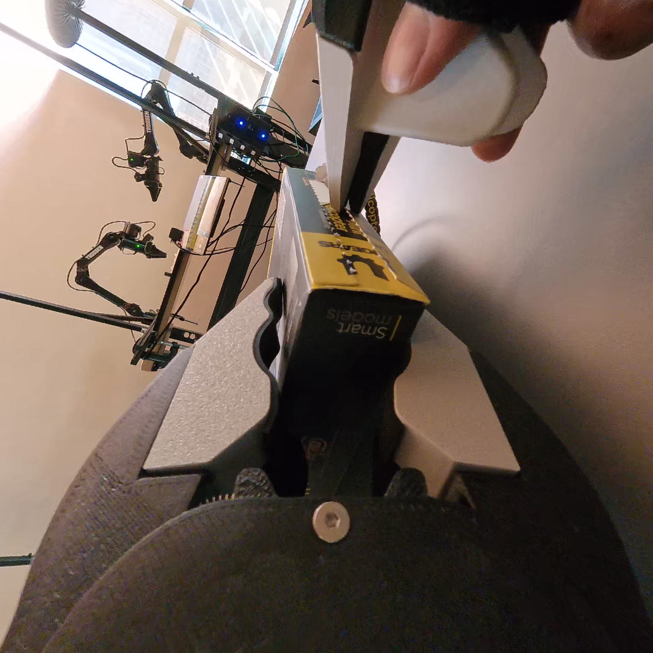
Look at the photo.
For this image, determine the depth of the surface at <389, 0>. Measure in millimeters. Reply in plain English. From where the picture was taken, the surface at <389, 0> is about 78 mm away.
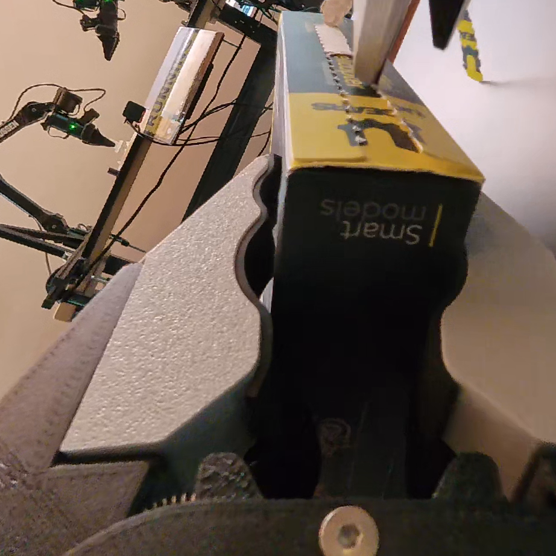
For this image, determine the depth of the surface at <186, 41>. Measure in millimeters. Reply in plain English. From where the picture was taken, the surface at <186, 41> is about 1285 mm away.
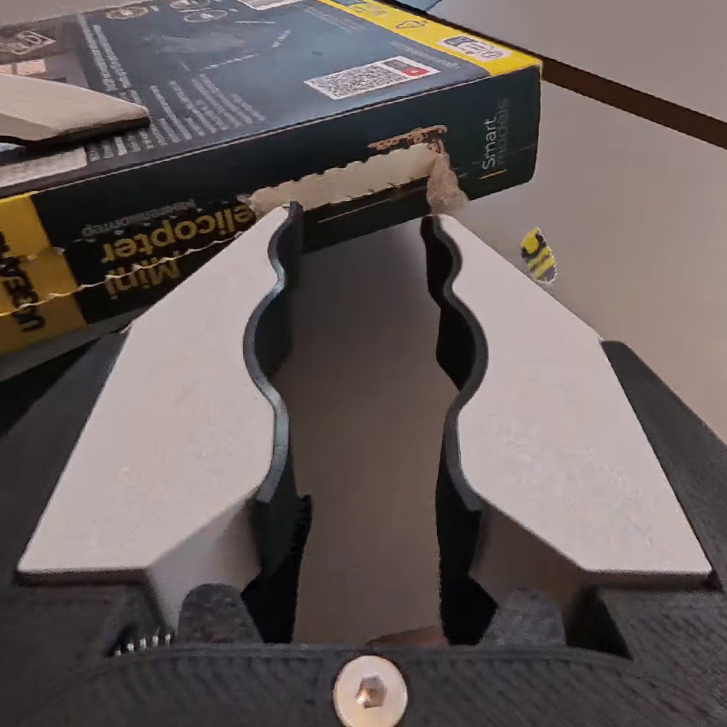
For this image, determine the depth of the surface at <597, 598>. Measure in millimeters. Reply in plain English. From where the picture was taken, the surface at <597, 598> is about 67 mm away.
